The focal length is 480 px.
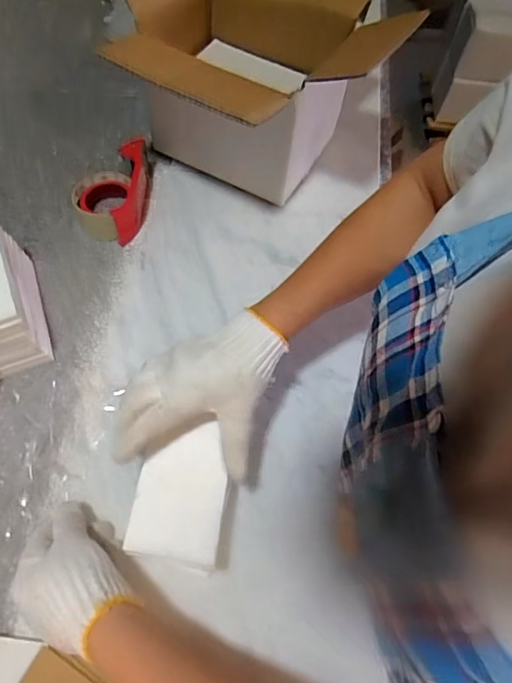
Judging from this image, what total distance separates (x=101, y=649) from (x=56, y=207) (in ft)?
1.828

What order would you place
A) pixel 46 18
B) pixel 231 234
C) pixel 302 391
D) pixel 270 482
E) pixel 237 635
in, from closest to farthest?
1. pixel 237 635
2. pixel 270 482
3. pixel 302 391
4. pixel 231 234
5. pixel 46 18

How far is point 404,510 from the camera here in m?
0.208

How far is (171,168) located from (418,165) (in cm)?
40.5

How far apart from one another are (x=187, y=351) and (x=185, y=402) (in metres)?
0.050

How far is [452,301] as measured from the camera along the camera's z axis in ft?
0.744

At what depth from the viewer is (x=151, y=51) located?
1.706 feet

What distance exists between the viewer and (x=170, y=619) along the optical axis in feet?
1.354

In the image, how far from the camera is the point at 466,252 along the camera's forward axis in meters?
0.236

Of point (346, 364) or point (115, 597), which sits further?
point (346, 364)

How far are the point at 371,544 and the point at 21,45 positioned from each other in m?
1.070

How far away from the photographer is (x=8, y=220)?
640 mm

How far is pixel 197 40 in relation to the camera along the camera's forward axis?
68.4cm

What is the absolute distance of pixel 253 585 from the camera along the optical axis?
1.430 ft

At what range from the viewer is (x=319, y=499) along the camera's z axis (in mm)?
474

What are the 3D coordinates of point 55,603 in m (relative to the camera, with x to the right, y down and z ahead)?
(-0.140, 0.181, 0.334)

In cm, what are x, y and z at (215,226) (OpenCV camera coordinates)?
(-5.6, -15.9, 64.2)

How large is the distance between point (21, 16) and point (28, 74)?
0.292 metres

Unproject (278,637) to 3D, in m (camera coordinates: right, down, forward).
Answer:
(0.017, 0.245, 0.418)

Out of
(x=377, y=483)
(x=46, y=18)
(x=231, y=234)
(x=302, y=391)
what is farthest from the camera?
(x=46, y=18)

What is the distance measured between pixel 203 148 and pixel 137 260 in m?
0.168

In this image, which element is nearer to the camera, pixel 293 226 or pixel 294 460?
pixel 294 460

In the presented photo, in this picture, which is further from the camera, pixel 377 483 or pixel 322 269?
pixel 322 269
